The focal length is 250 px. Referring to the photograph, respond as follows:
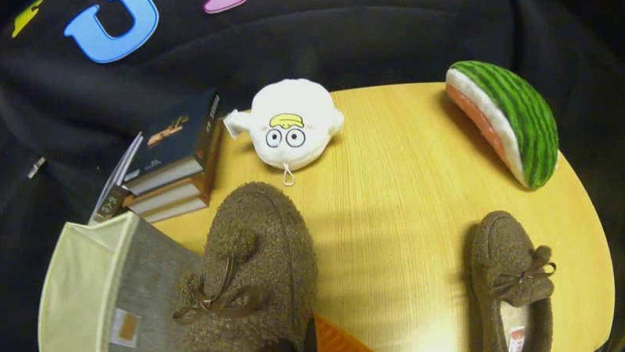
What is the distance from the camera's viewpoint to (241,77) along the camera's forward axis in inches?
25.94

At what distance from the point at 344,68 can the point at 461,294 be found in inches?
26.38

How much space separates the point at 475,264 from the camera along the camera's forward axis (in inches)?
8.69

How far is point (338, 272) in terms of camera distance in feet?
0.959

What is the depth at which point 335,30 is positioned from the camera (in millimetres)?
572

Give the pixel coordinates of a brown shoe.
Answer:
[251,270]

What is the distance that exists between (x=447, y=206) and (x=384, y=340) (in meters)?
0.220

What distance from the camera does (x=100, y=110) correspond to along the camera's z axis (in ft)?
2.007

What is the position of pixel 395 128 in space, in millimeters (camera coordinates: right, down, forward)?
(158, -108, 469)

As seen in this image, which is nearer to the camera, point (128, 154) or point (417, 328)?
point (417, 328)

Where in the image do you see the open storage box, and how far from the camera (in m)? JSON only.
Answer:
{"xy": [107, 313], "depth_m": 0.133}

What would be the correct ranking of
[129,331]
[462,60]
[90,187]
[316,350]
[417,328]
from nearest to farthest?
1. [316,350]
2. [129,331]
3. [417,328]
4. [462,60]
5. [90,187]

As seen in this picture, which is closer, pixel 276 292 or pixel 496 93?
pixel 276 292

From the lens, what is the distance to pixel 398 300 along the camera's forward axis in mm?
248

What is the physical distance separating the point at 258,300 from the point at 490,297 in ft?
0.746

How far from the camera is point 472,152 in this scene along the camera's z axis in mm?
385

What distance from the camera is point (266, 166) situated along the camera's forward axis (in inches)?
18.49

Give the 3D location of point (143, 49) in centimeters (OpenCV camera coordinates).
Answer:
(-46.2, -44.4, 52.0)

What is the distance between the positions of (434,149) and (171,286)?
45.6 cm
